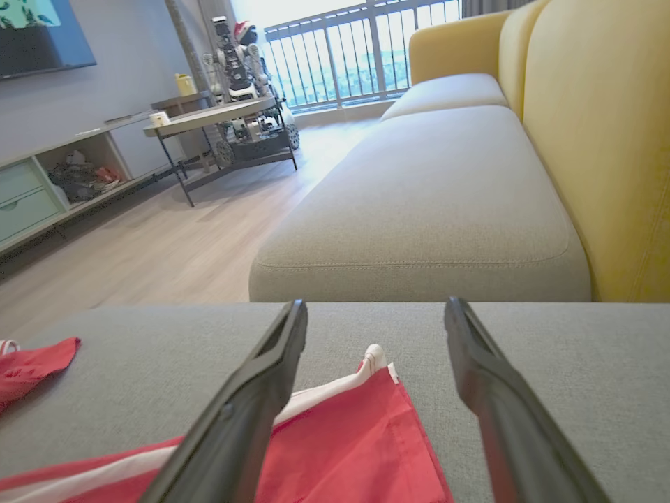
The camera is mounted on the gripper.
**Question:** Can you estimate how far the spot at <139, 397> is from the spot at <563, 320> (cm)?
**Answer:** Approximately 38.9 cm

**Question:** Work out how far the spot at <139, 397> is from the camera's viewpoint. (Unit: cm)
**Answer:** Approximately 31.8 cm

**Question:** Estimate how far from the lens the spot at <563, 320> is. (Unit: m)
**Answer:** Approximately 0.282 m

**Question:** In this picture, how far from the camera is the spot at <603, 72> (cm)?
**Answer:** Approximately 48.5 cm

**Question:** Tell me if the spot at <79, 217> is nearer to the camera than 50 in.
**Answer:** No

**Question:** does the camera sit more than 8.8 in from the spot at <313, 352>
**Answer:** Yes

